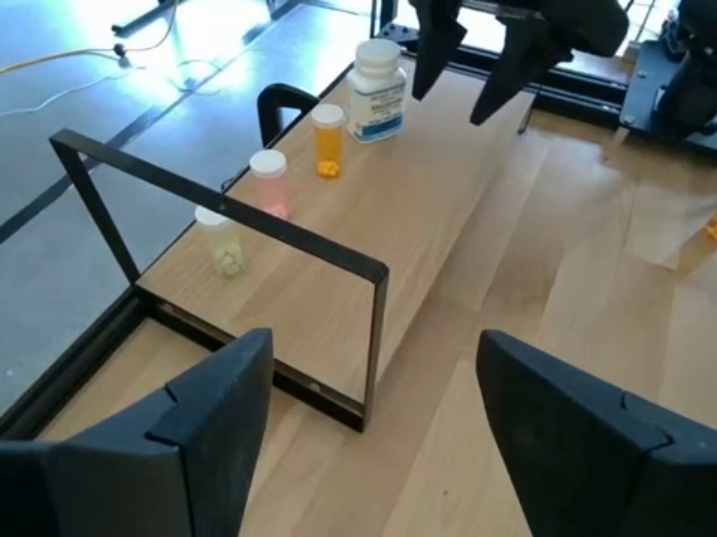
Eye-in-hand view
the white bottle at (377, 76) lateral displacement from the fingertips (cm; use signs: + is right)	3.0
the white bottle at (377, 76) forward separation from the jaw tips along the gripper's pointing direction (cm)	35.6
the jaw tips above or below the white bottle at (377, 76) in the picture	below
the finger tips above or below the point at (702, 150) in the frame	below
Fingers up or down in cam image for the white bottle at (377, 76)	up
